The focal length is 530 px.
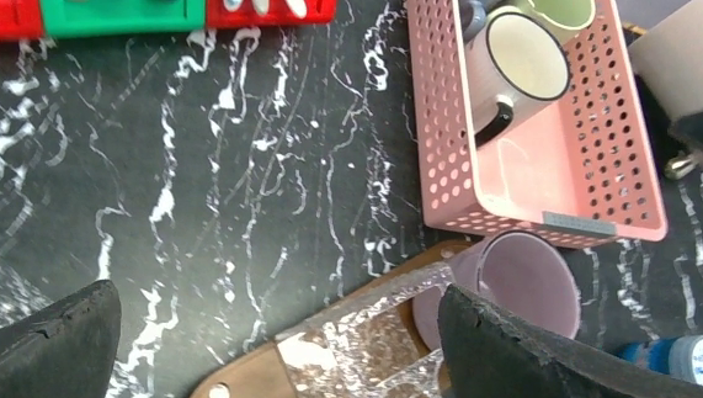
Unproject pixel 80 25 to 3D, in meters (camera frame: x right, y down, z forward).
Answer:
(-0.196, -0.126, 0.372)

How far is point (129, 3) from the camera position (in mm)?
385

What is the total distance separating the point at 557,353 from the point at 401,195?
0.40 meters

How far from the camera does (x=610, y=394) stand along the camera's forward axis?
7.6 centimetres

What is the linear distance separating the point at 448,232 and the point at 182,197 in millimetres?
243

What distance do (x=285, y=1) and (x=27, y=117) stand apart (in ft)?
0.73

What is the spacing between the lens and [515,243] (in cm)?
38.8

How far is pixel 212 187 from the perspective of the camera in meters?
0.41

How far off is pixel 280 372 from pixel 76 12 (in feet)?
0.96

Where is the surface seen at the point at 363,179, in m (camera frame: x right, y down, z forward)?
(0.009, -0.017, 0.479)

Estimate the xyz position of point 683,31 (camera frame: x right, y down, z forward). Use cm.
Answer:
(32.9, -16.6, 58.2)

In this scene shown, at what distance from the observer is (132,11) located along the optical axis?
0.39 metres

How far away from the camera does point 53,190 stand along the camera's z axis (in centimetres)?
35.5

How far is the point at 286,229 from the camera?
0.43 m

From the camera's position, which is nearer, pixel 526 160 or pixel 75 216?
pixel 75 216

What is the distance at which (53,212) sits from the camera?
1.151 ft

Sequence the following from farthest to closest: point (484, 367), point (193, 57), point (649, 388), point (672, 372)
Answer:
point (672, 372)
point (193, 57)
point (484, 367)
point (649, 388)

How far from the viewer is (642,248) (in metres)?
0.61

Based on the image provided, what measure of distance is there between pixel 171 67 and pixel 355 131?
170 mm

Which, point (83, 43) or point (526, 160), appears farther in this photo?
point (526, 160)

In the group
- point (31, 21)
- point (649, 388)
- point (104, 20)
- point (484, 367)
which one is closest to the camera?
point (649, 388)

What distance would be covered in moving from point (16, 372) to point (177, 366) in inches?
11.46

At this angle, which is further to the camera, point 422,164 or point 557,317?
point 422,164
